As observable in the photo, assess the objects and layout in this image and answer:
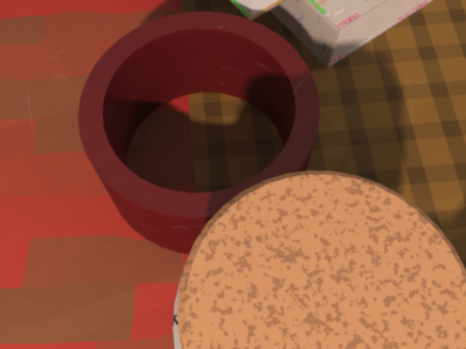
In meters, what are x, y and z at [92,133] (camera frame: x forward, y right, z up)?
(0.200, -0.054, 0.016)

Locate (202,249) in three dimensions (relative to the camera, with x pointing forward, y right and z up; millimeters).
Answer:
(122, -7, -18)

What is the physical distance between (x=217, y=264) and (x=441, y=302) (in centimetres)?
5.1

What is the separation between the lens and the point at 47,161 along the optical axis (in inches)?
9.89

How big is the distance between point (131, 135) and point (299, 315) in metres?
0.16

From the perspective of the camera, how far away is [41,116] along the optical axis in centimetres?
26.2

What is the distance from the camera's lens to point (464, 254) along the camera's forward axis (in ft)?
0.75

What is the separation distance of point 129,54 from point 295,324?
0.466ft

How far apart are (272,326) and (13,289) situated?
0.15 meters

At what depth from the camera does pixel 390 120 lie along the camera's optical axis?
0.26m

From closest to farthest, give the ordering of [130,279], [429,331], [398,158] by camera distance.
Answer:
[429,331] → [130,279] → [398,158]

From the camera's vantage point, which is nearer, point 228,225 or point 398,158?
point 228,225

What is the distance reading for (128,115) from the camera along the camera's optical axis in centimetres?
24.0

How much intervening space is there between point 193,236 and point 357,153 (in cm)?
9.4

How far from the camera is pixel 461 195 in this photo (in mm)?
239

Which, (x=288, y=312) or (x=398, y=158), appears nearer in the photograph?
(x=288, y=312)

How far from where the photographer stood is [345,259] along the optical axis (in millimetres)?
120

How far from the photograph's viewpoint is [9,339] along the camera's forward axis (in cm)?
21.6

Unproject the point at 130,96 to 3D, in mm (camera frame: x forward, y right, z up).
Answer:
(234, -46, 35)

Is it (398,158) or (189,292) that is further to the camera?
(398,158)

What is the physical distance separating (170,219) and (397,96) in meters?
0.14

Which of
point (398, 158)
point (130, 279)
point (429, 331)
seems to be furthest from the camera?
point (398, 158)

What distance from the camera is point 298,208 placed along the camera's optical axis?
126mm
